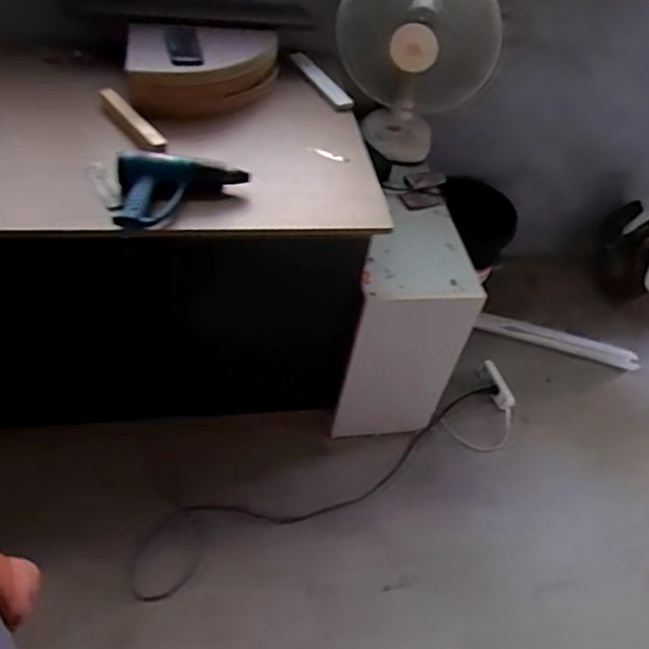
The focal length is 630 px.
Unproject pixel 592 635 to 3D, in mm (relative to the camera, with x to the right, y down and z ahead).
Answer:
(639, 744, 1507)

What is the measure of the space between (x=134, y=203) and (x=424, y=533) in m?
1.099

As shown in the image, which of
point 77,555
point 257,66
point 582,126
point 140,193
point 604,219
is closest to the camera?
point 140,193

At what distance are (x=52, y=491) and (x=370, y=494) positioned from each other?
0.813 m

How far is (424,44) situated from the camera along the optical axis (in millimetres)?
1372

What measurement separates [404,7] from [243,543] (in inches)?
53.22

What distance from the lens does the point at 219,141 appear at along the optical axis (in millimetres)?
1501

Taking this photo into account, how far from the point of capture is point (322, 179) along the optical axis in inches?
56.79

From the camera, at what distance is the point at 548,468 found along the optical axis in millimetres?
1790

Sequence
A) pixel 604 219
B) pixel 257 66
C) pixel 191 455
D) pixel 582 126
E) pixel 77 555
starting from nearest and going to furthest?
1. pixel 257 66
2. pixel 77 555
3. pixel 191 455
4. pixel 582 126
5. pixel 604 219

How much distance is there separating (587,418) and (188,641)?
135.1 cm

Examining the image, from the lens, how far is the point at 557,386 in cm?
204.8

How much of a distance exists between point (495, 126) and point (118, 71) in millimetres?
1067

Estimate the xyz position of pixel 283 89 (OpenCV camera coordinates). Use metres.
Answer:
(-0.095, -0.537, 1.443)

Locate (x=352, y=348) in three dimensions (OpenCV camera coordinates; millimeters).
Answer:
(69, 60, 1574)

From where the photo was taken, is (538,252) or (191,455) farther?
(538,252)

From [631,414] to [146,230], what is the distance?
5.302ft

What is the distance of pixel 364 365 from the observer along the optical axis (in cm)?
165.1

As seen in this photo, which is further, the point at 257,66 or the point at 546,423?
the point at 546,423

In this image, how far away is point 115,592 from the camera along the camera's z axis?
4.853 feet

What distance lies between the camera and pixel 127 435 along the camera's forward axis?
1713 mm

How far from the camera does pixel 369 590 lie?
1.558 m
